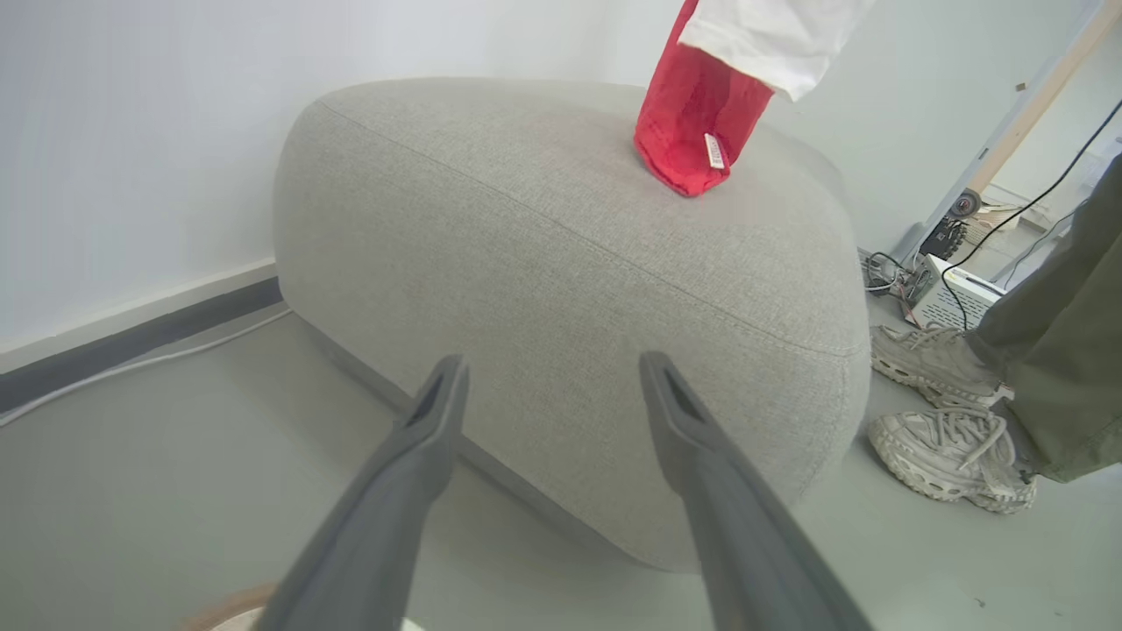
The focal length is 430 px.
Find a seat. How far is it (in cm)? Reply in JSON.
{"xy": [571, 264], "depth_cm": 29.7}
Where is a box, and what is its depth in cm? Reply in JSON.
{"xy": [951, 294], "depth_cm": 113.8}
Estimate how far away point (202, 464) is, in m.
0.42
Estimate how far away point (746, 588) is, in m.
0.06
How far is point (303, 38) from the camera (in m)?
0.47
